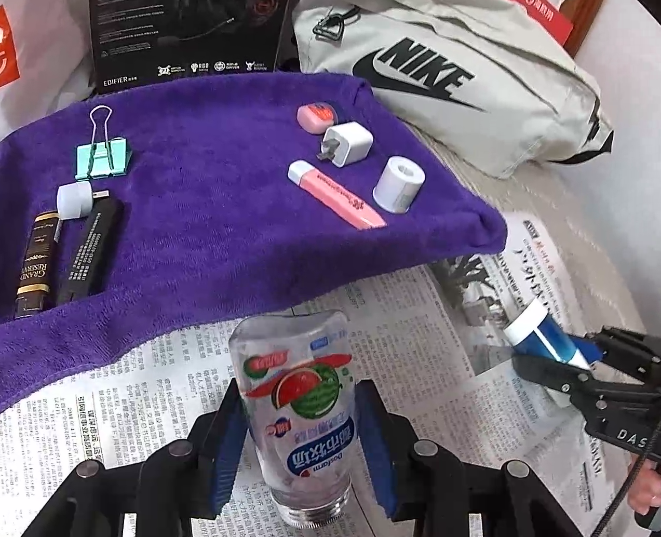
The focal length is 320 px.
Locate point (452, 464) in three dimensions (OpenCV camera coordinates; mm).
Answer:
(33, 49, 66)

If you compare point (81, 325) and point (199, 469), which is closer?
point (199, 469)

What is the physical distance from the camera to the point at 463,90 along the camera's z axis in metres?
0.269

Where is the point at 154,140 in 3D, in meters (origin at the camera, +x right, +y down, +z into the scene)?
(-0.136, -0.107, 0.212)

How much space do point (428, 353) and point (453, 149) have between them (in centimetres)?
25.3

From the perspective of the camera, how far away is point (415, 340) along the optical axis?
0.178 meters

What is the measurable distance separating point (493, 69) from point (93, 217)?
0.365 m

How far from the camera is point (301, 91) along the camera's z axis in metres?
0.272

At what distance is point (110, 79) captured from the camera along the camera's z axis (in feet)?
0.797

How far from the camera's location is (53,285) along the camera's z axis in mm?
128

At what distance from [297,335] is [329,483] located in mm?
58

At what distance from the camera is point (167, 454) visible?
0.065 m

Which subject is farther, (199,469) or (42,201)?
(42,201)

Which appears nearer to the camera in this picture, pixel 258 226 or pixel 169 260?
pixel 169 260

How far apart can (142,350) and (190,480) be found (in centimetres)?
9.3

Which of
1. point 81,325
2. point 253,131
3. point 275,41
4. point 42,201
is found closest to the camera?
point 81,325

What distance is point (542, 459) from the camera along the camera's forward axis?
5.74 inches

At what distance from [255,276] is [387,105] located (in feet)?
0.917

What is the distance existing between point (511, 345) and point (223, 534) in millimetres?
210

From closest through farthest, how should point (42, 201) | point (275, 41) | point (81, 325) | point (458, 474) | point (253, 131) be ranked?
point (458, 474) < point (81, 325) < point (42, 201) < point (253, 131) < point (275, 41)

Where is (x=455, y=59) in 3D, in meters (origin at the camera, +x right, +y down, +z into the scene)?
(0.131, -0.215, 0.257)

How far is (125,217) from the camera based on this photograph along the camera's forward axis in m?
0.167

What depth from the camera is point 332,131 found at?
228 millimetres
